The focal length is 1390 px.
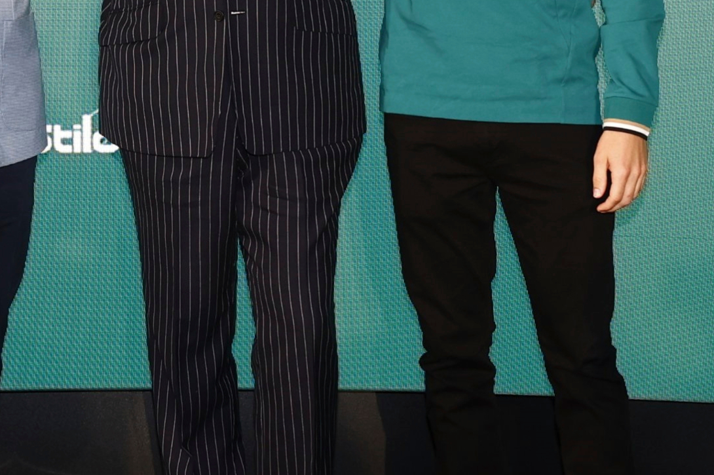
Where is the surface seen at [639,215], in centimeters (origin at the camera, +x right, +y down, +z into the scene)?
(66, -6, 341)

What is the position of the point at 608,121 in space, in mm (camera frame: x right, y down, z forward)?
(452, -214, 2612)

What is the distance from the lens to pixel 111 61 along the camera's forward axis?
104 inches

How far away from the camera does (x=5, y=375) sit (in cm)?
332

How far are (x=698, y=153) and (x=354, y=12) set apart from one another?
3.13 feet

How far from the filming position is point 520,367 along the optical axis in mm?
3474

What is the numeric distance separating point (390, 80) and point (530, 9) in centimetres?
29

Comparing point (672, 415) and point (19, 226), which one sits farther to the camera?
point (672, 415)

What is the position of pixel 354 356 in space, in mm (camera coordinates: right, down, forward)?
(-12, 286, 3448)

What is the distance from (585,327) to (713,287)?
87 centimetres

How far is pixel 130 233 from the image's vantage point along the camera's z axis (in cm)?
332

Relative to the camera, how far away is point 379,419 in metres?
3.46

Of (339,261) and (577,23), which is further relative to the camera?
(339,261)

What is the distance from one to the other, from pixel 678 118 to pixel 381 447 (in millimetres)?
1048

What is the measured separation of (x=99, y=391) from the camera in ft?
11.0

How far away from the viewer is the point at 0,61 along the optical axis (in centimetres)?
264

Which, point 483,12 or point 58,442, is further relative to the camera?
point 58,442

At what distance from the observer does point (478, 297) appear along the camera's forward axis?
9.15 feet

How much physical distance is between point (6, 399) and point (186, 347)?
0.82 meters

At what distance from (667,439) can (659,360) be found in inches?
7.3

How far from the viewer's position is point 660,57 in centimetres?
335
